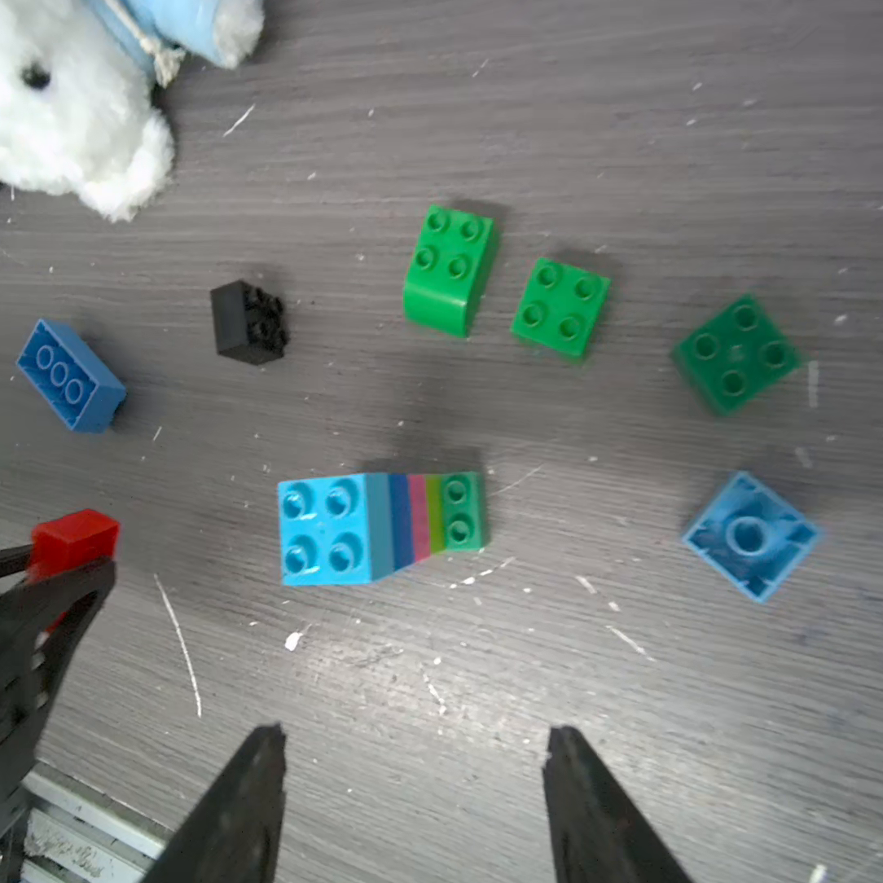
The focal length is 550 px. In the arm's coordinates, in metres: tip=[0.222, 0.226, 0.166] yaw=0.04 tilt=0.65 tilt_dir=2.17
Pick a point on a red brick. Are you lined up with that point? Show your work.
Red brick: at (76, 532)
Spot straight below the gripper: (563, 592)
Offset right in the picture ~ -0.213 m
Offset up in the picture ~ 0.022 m
Picture right, in the arm's axes = (cos(yaw), sin(yaw)) = (cos(0.04), sin(0.04)) = (0.999, 0.040)
Picture up, in the arm's axes = (-sin(yaw), cos(yaw)) = (-0.040, 0.999)
Move = offset right * picture right + offset up * picture up = -0.213 * (0.999, 0.040) + 0.022 * (-0.040, 0.999) = (-0.214, 0.013) m
Goal = tip + move = (0.222, 0.226) + (-0.214, 0.013) = (0.008, 0.239) m
Distance to move = sqrt((-0.214)**2 + 0.013**2) = 0.214 m
Lined up (within 0.02 m)? 0.214 >= 0.02, so no
